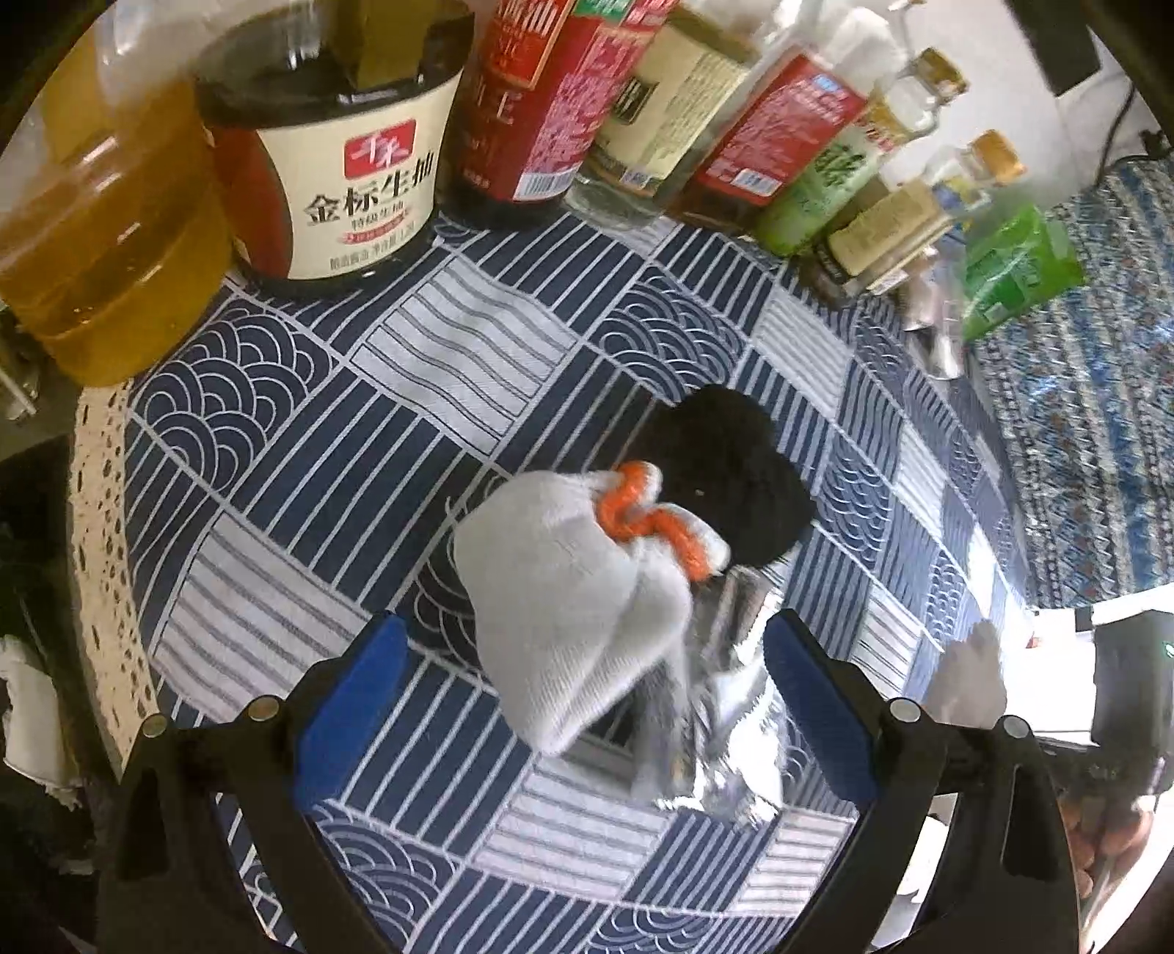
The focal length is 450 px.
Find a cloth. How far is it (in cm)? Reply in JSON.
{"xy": [577, 610], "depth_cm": 11.6}
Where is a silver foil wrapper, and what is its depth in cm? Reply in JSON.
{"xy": [715, 740], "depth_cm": 12.5}
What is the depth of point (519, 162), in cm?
15.4
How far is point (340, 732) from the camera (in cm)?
6.9
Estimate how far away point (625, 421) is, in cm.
19.9
